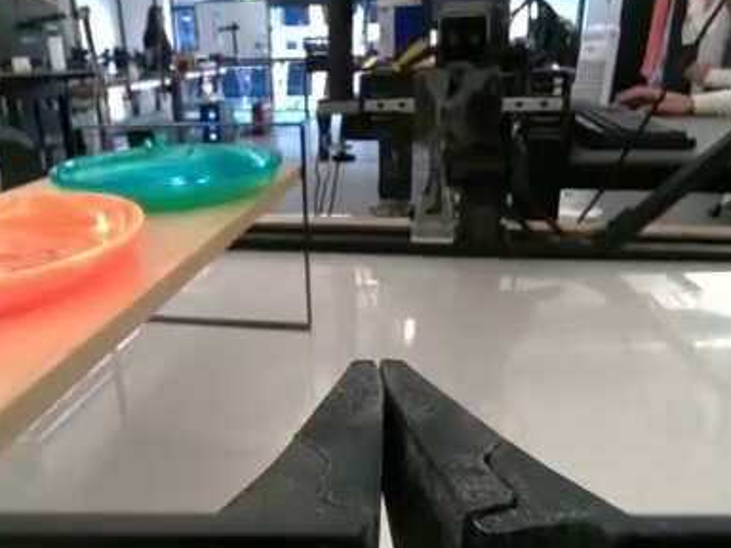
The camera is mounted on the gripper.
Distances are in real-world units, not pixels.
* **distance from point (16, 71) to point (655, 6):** 492.9 centimetres
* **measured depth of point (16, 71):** 364.5 centimetres
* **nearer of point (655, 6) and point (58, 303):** point (58, 303)
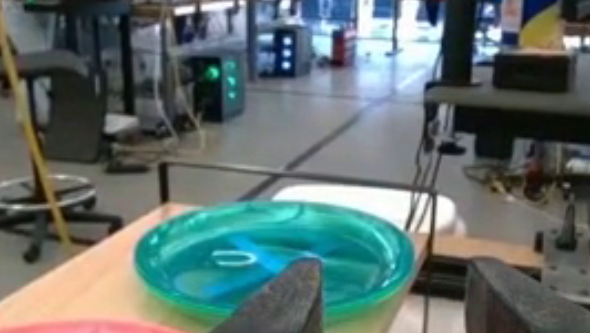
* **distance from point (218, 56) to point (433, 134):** 397.4 centimetres
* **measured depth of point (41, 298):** 38.8 centimetres
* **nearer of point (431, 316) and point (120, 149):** point (431, 316)
